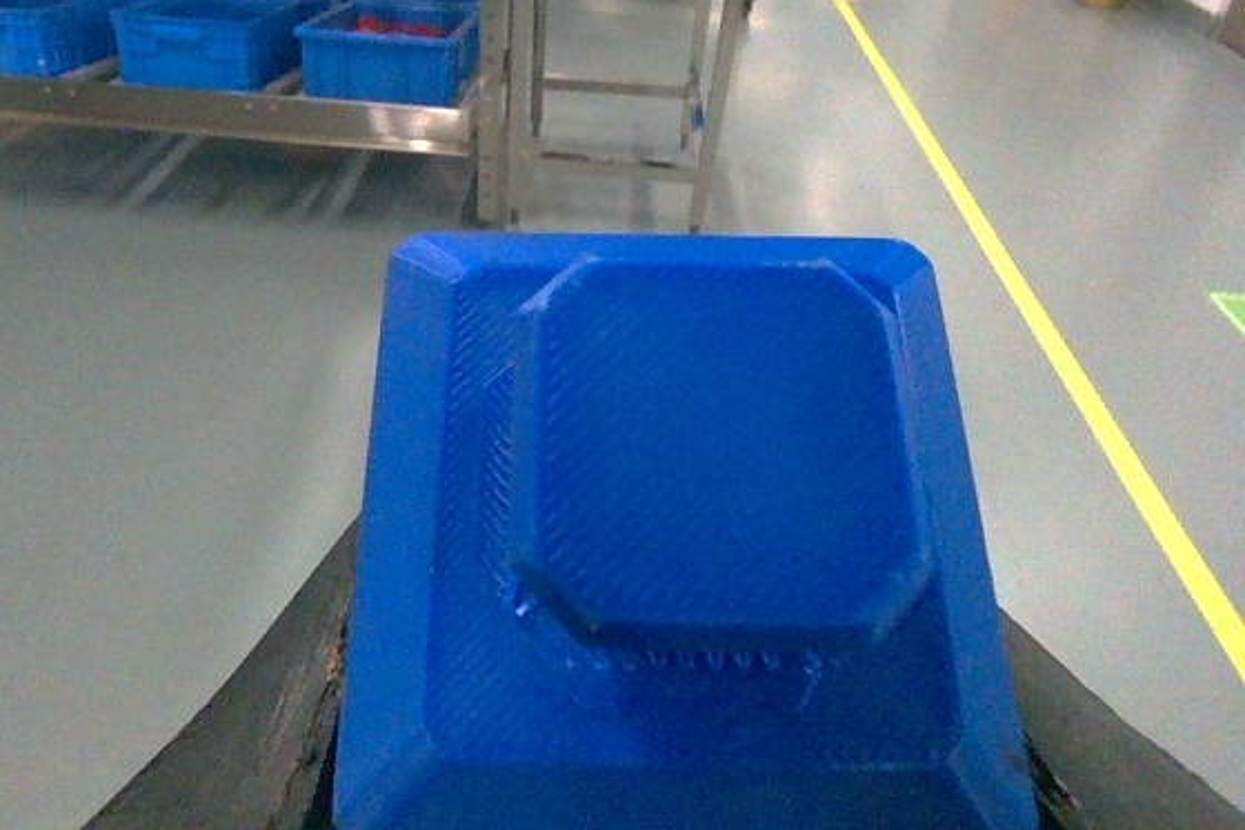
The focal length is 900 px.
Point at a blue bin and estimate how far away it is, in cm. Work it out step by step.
Pixel: (392, 52)
Opposite edges: (300, 44), (477, 55)
Span in pixels = sqrt((477 - 300)^2 + (55 - 44)^2) = 177 px
Actual span ≈ 41.9 cm
Depth = focal length * actual span / span in pixels = 900 * 41.9 / 177 = 213.1 cm
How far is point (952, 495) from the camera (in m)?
0.068
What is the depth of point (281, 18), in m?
2.155
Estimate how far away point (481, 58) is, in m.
2.061
